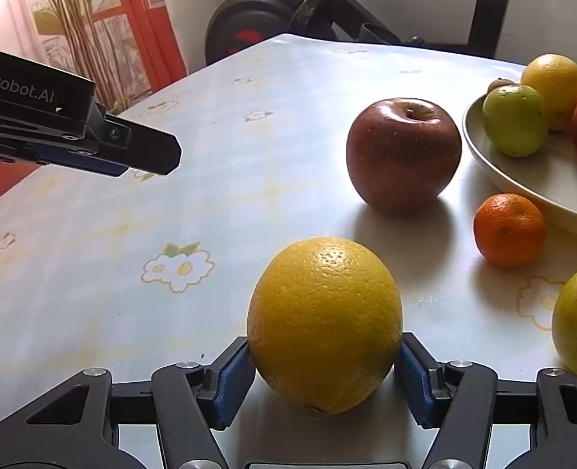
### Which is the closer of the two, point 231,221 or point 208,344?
point 208,344

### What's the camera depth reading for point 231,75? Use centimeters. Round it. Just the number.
51

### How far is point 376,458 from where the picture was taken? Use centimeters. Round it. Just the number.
13

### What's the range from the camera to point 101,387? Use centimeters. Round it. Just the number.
8

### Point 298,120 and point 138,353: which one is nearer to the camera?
point 138,353

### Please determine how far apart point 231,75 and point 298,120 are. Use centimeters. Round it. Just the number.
19

